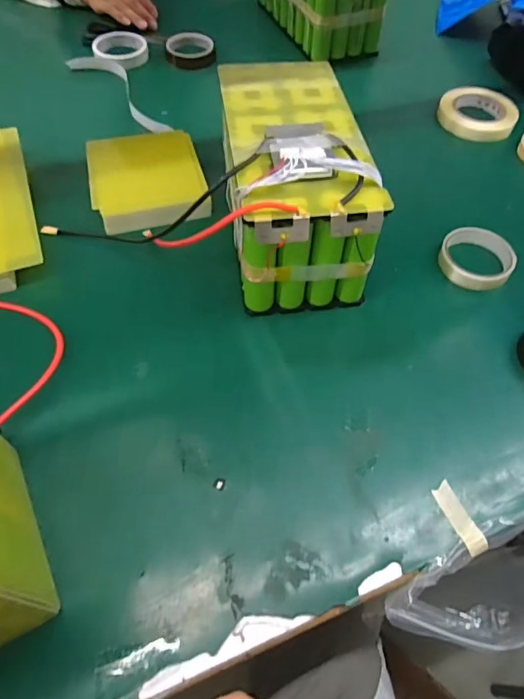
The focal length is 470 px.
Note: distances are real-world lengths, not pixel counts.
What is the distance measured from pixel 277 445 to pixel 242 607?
0.436 feet

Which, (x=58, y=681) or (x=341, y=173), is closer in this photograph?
(x=58, y=681)

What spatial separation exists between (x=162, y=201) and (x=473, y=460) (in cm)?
46.2

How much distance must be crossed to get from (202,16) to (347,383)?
932 mm

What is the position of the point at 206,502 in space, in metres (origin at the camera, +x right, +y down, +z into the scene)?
(-0.047, 0.132, 0.423)

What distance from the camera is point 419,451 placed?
17.59 inches

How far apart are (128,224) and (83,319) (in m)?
0.14

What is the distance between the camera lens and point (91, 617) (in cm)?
37.7

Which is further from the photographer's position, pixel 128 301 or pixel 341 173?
pixel 128 301

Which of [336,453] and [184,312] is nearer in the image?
[336,453]

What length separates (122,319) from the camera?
0.52m

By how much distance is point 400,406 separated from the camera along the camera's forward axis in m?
0.47

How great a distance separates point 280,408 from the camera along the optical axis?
47.1cm

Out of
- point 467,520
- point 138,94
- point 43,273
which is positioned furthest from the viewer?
point 138,94

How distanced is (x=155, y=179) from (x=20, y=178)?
164mm

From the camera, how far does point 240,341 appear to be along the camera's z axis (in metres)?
0.51

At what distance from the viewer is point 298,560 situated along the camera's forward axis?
0.40 metres

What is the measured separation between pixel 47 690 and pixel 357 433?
1.003 ft

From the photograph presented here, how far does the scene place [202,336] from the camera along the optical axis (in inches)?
20.41

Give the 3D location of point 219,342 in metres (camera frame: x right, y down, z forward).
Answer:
(-0.045, -0.008, 0.514)

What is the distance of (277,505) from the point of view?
0.42m

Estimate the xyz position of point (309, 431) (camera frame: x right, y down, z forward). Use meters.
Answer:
(0.047, 0.078, 0.459)

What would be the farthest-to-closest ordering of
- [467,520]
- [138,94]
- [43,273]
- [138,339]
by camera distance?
[138,94] > [43,273] > [138,339] > [467,520]
